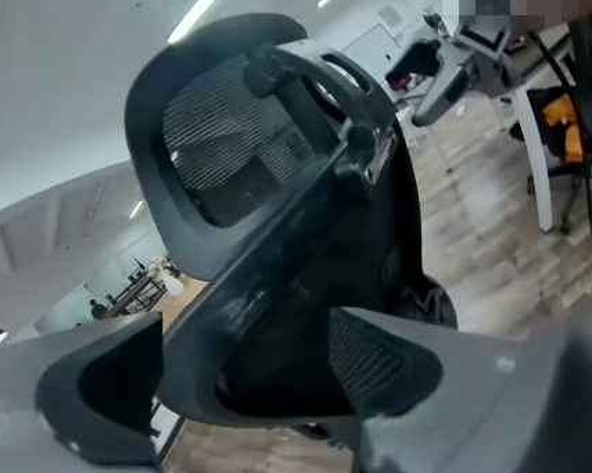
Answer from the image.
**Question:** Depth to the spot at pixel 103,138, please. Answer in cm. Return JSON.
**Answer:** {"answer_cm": 159.4}

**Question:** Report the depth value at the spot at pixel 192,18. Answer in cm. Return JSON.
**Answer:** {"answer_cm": 129.3}

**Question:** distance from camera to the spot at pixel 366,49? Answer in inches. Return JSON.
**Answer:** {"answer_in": 114.4}

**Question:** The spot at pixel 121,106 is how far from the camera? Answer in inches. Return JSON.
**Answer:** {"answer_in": 77.3}

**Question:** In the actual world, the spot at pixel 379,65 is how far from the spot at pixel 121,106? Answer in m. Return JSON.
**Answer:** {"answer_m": 4.396}

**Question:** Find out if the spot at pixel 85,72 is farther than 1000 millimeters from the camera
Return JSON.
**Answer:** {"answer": true}

